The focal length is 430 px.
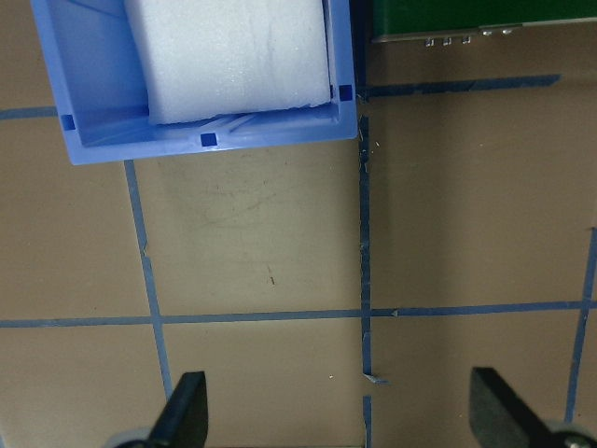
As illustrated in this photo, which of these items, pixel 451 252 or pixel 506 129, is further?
pixel 451 252

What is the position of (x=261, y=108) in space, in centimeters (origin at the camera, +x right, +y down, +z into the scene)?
(-3.6, -10.5, 38.9)

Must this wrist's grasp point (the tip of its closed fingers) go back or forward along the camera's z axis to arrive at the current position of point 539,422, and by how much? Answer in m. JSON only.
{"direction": "back", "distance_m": 0.049}

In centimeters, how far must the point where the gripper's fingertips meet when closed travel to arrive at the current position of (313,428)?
42.3

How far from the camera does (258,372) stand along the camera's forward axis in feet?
1.684

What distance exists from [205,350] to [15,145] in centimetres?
29.8

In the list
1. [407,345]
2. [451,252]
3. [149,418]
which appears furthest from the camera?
[149,418]

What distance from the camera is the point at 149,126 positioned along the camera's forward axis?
0.394 meters

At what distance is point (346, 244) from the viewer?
1.508 ft

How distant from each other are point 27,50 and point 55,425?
1.466 feet

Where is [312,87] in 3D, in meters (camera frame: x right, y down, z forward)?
(0.010, -0.122, 0.382)

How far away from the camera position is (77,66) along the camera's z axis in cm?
30.8

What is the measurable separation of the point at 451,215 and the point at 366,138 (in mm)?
119

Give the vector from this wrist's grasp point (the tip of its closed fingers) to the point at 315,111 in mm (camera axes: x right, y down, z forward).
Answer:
(0, -151, 196)

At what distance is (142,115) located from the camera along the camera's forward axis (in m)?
0.389

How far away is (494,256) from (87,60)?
419 mm

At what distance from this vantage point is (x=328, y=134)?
289 millimetres

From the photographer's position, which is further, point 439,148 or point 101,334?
point 101,334

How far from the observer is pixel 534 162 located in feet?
1.401

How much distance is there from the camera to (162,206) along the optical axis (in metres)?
0.454

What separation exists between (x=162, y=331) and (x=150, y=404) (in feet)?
0.349

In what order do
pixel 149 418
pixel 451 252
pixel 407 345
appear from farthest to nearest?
pixel 149 418
pixel 407 345
pixel 451 252

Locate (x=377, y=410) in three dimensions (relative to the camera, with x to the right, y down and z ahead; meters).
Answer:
(0.092, 0.224, 0.524)

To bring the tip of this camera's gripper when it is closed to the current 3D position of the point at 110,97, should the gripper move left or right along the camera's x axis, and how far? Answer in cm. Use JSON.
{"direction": "left", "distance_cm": 16.3}

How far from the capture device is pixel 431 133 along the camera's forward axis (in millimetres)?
422

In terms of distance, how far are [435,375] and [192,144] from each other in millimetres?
389

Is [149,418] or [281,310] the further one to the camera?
[149,418]
